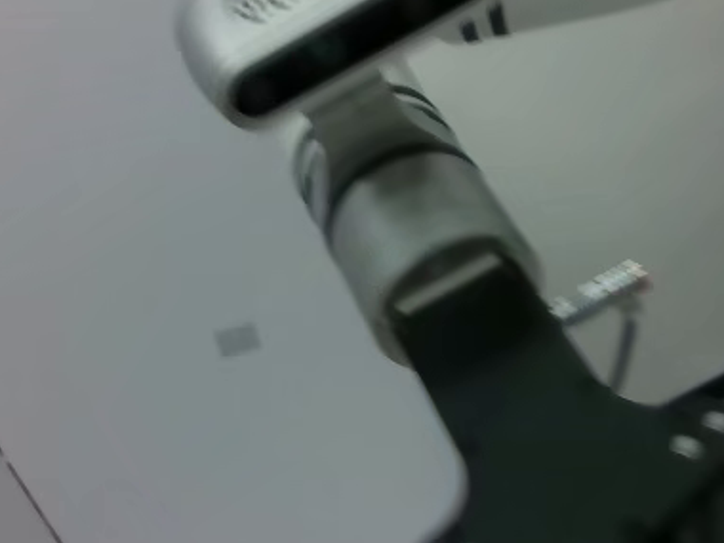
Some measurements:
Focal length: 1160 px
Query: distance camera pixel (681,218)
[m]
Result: 2.436 metres.
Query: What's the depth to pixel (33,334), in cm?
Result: 86.6 centimetres.
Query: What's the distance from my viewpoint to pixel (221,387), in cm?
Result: 85.5 centimetres.
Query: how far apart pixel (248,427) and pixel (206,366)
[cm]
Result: 5.5 centimetres.
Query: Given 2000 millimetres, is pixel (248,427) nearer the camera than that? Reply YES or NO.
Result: YES.
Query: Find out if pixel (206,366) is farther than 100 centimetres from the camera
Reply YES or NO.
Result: NO.
